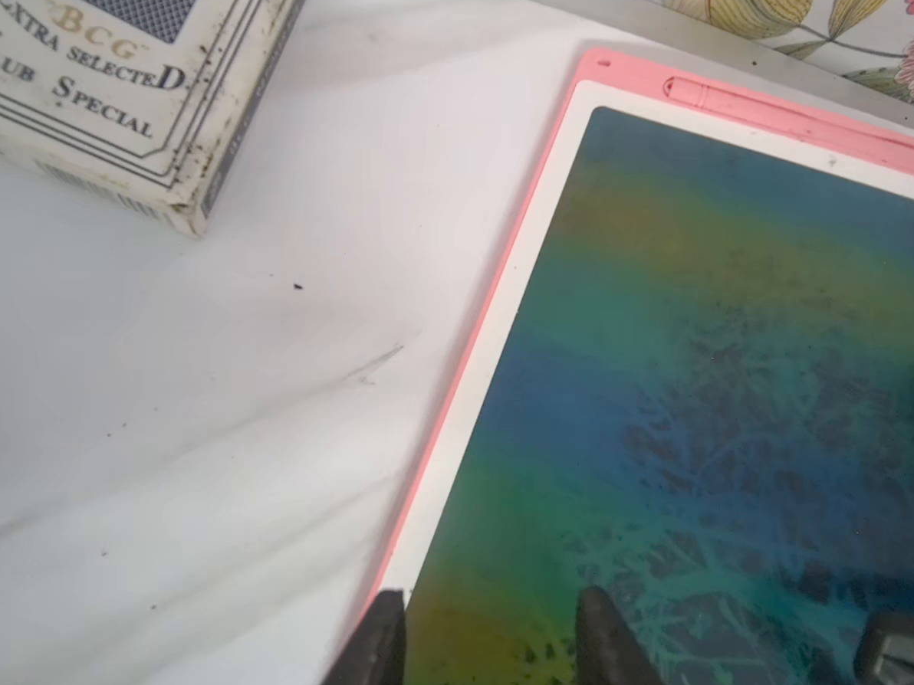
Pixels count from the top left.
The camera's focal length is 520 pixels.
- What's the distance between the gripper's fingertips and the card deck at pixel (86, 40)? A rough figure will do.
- around 148 millimetres
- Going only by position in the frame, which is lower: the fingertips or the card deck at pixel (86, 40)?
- the fingertips
